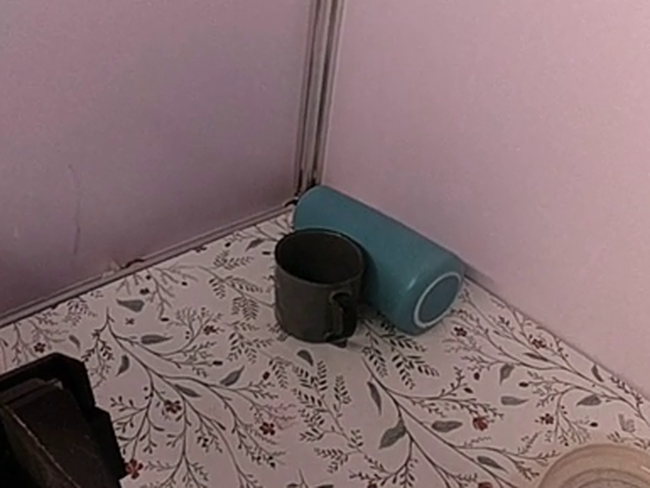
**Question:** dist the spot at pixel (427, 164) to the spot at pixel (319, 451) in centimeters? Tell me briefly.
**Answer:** They're about 38.1 cm apart.

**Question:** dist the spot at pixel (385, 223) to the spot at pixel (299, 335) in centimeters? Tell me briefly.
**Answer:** They're about 15.3 cm apart.

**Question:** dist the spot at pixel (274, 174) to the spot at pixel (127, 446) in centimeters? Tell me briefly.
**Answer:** They're about 47.7 cm apart.

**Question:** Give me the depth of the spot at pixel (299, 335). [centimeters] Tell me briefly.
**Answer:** That's 59.0 cm.

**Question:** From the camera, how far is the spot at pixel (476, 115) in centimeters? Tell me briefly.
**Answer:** Its depth is about 62.3 cm.

